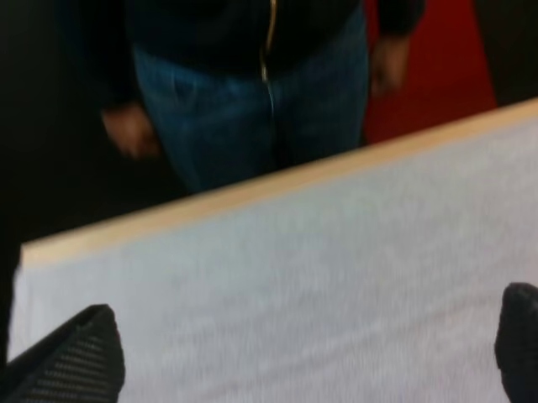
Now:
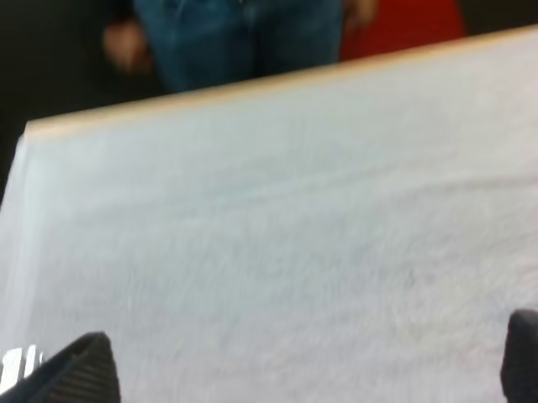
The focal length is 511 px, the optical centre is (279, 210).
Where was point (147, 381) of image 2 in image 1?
out of view
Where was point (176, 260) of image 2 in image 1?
out of view
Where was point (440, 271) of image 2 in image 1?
out of view
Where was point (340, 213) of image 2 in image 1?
out of view
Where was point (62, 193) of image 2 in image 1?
hidden
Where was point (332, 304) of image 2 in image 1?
out of view
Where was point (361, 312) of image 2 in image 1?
out of view
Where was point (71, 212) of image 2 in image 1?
out of view
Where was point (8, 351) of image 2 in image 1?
out of view
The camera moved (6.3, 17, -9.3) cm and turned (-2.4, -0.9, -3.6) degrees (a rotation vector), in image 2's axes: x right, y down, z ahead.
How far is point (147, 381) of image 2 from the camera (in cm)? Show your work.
Match in image 1: out of view, so can't triangulate
Depth ~ 44.4 cm
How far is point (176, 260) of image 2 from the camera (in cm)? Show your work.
Match in image 1: out of view, so can't triangulate
Depth ~ 54.6 cm
